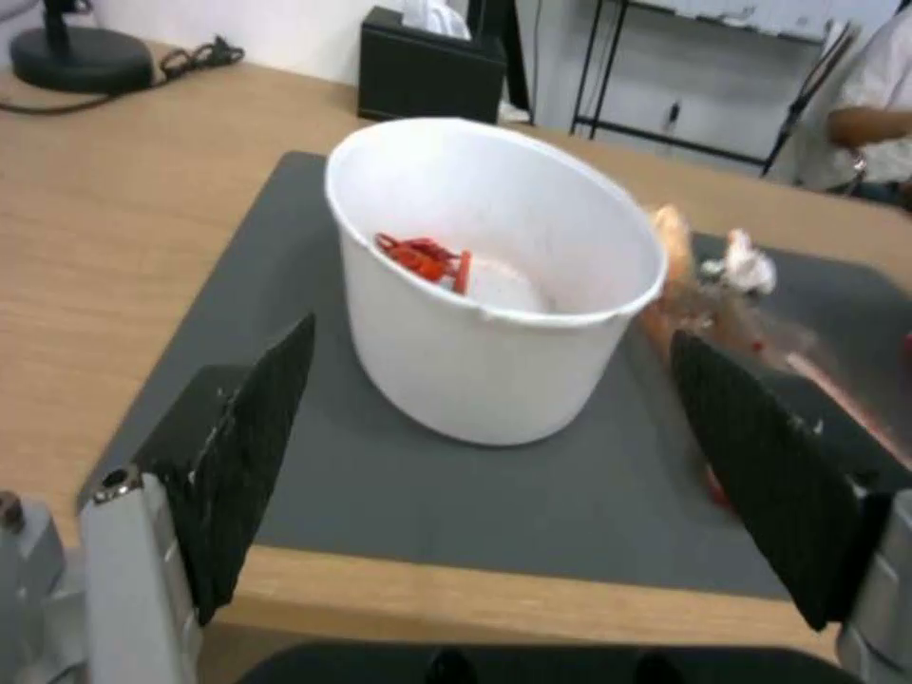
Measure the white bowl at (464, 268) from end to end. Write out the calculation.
Real span ≈ 21.9 cm
Endpoints: (382, 391), (547, 145)
Span in pixels = √((547 - 382)² + (391 - 145)²) = 296 px
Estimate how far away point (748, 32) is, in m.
2.594
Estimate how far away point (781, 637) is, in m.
0.246
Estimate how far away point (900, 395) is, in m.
0.420
